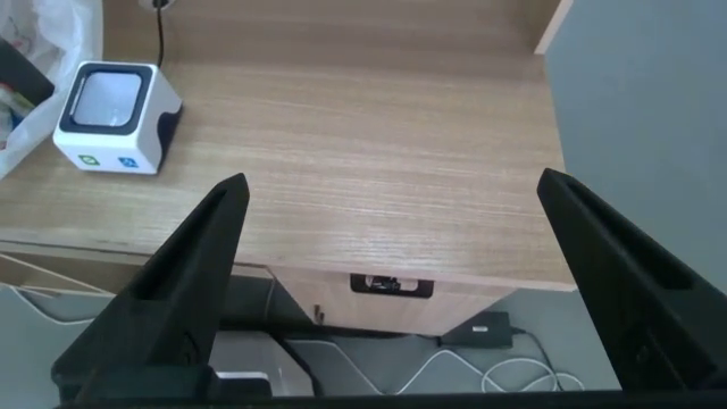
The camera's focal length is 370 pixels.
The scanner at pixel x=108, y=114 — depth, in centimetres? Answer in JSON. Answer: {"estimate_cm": 40.4}
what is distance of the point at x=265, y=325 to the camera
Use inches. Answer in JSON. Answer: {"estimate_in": 40.9}
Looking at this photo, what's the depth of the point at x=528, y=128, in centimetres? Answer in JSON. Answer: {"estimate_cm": 47.3}
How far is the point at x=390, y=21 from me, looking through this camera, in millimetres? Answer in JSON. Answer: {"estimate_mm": 563}
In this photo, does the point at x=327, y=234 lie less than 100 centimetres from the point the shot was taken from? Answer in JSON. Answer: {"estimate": true}
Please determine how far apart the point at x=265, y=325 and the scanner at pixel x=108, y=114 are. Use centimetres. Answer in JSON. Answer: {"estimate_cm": 77.2}
